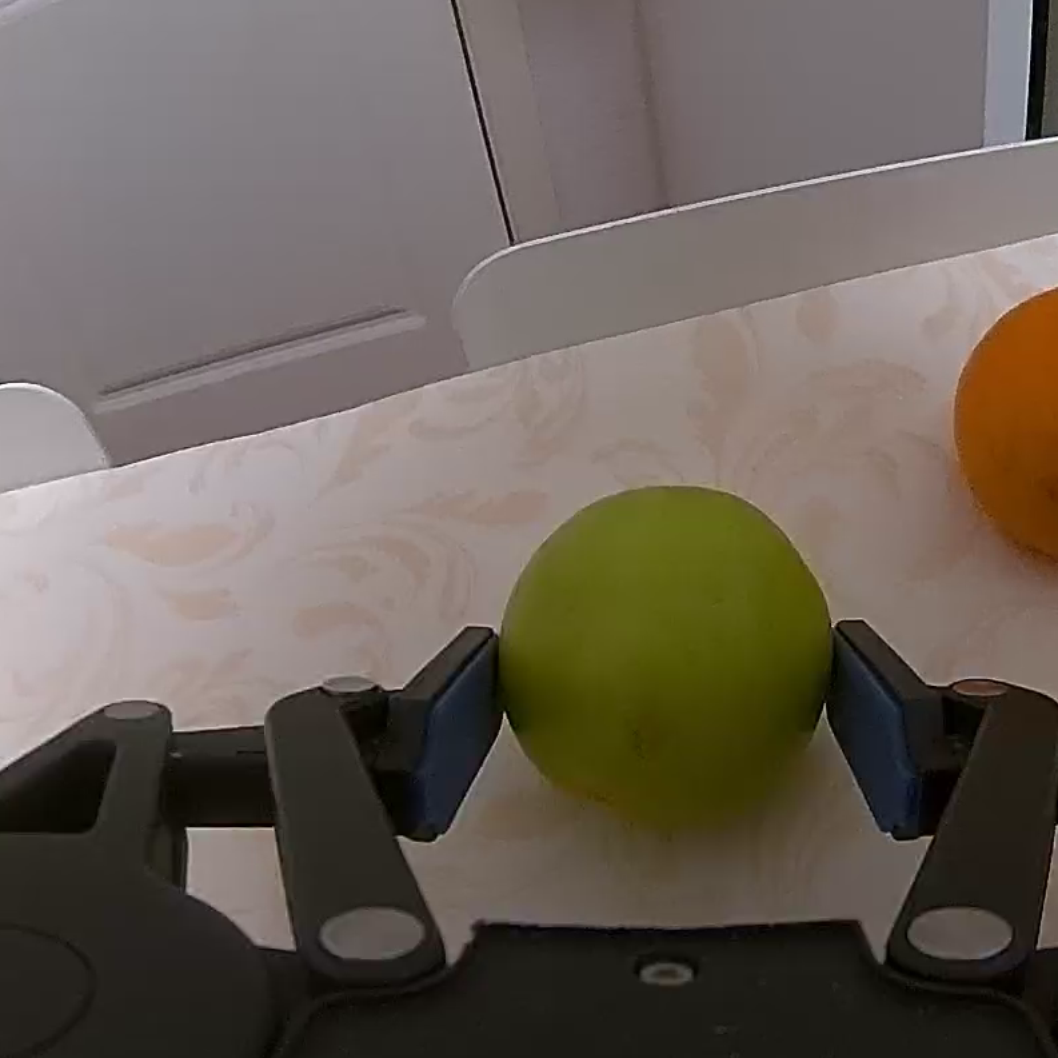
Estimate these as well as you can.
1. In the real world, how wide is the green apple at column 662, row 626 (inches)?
It's about 1.8 in across.
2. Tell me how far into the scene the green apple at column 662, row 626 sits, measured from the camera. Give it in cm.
Somewhere near 12.6 cm.
